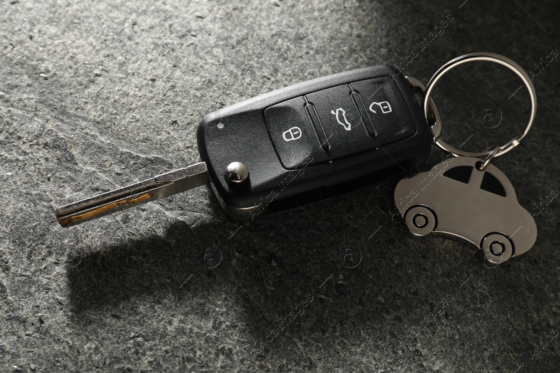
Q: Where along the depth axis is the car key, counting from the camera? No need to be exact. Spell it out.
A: seven inches
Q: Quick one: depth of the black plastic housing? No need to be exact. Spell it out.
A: seven inches
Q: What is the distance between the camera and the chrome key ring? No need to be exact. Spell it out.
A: eight inches
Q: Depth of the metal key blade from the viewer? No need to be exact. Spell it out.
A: seven inches
